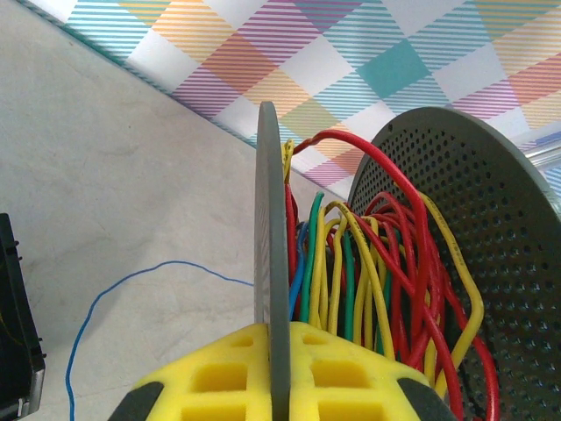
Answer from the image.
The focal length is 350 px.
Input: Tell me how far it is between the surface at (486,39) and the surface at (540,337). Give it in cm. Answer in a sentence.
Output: A straight line from the surface at (486,39) to the surface at (540,337) would be 55.0 centimeters long.
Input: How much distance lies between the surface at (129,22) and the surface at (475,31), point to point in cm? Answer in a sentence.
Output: The surface at (475,31) lies at a distance from the surface at (129,22) of about 49.2 centimeters.
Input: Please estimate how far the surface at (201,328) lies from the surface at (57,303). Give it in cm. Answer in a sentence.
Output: The surface at (201,328) and the surface at (57,303) sit about 19.5 centimeters from each other.
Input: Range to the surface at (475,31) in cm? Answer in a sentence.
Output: The camera is separated from the surface at (475,31) by 48.4 centimeters.
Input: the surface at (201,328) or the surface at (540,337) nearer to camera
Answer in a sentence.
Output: In this photo, of the surface at (201,328) and the surface at (540,337), the one closer to the camera is the surface at (540,337).
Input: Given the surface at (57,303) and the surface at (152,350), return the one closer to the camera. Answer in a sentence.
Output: The surface at (57,303) and the surface at (152,350) differ in depth, and the closer of them is the surface at (57,303).
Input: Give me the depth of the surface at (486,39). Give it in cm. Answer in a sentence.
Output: In camera coordinates, the surface at (486,39) has a depth of 49.5 centimeters.
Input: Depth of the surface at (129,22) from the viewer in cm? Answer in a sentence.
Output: From the viewpoint of this photo, the surface at (129,22) is 48.5 centimeters away.
